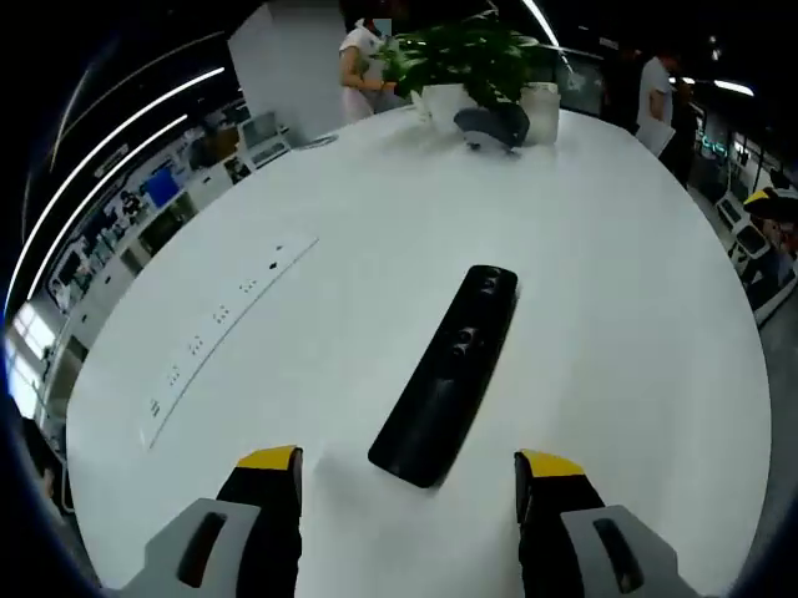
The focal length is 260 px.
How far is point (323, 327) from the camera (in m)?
0.192
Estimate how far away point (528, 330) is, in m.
0.170
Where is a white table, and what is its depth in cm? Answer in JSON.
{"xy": [624, 287], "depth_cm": 18.3}
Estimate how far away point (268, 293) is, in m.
0.224
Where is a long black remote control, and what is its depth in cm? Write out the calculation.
Location: (448, 373)
Opposite edges: (423, 357), (485, 391)
Span in the image = sqrt((485 - 423)^2 + (391 - 357)^2) = 71 px
Real span: about 4.2 cm
Distance from the camera = focal length * real span / span in the image = 260 * 4.2 / 71 = 15.4 cm
